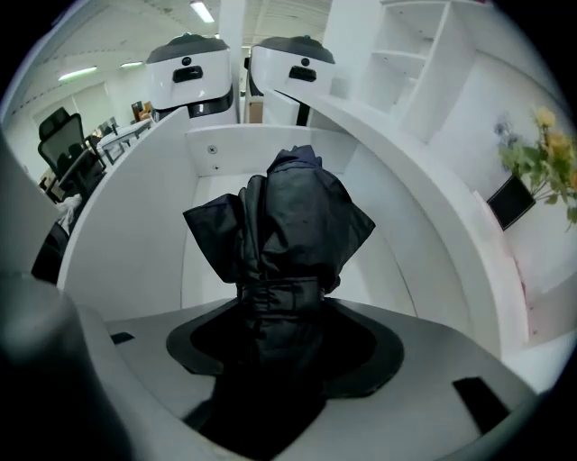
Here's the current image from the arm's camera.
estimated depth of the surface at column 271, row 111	33.3cm
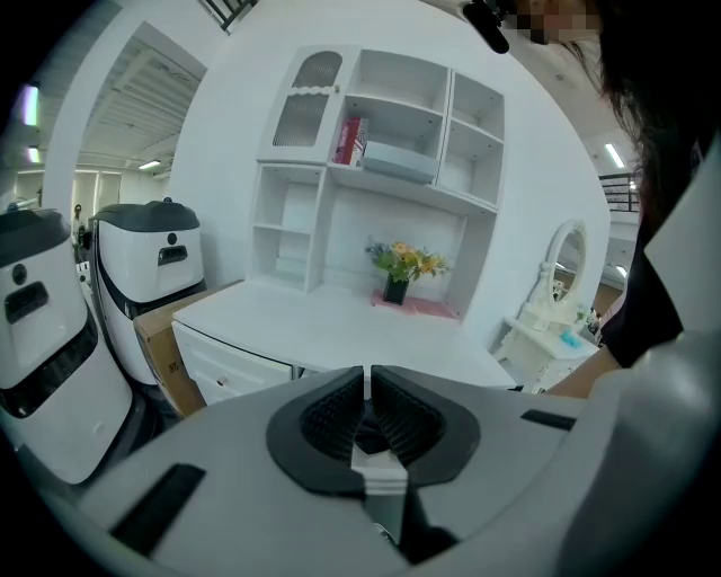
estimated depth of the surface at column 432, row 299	91.2cm
